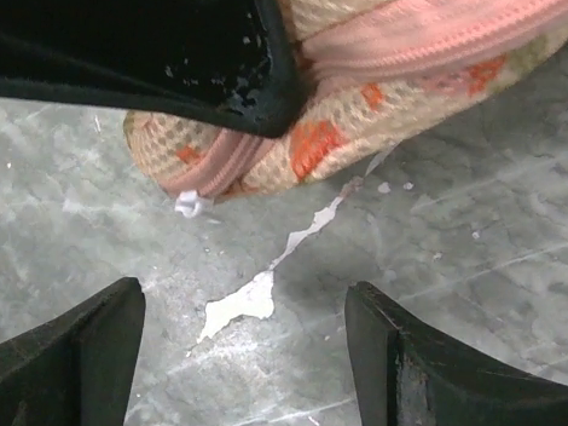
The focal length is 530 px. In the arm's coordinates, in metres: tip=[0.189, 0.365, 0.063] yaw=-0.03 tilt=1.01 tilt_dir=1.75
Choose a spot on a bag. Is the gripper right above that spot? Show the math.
Bag: at (426, 19)
Spot straight below the gripper: (293, 292)
Offset right in the image ≈ 0.052 m
Offset up in the image ≈ 0.044 m
Image right, in the arm's axes = (cos(yaw), sin(yaw)) = (cos(-0.03), sin(-0.03)) = (1.000, -0.030)
Image up, in the arm's axes = (-sin(yaw), cos(yaw)) = (0.030, 1.000)
Move = offset right · image right + offset up · image up = 0.052 · (1.000, -0.030) + 0.044 · (0.030, 1.000) = (0.053, 0.042) m
New position = tip + move = (0.189, 0.365) + (0.053, 0.042) = (0.242, 0.407) m
Distance to move = √(0.053² + 0.042²) = 0.068 m
Lined up (within 0.02 m)? 0.068 ≥ 0.02, so no
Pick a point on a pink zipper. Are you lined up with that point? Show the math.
Pink zipper: at (473, 16)
Spot straight below the gripper: (293, 292)
Offset right in the image ≈ 0.059 m
Offset up in the image ≈ 0.043 m
Image right, in the arm's axes = (cos(yaw), sin(yaw)) = (cos(-0.03), sin(-0.03)) = (1.000, -0.030)
Image up, in the arm's axes = (-sin(yaw), cos(yaw)) = (0.030, 1.000)
Move = offset right · image right + offset up · image up = 0.059 · (1.000, -0.030) + 0.043 · (0.030, 1.000) = (0.060, 0.041) m
New position = tip + move = (0.189, 0.365) + (0.060, 0.041) = (0.249, 0.406) m
Distance to move = √(0.060² + 0.041²) = 0.073 m
Lined up (within 0.02 m)? 0.073 ≥ 0.02, so no
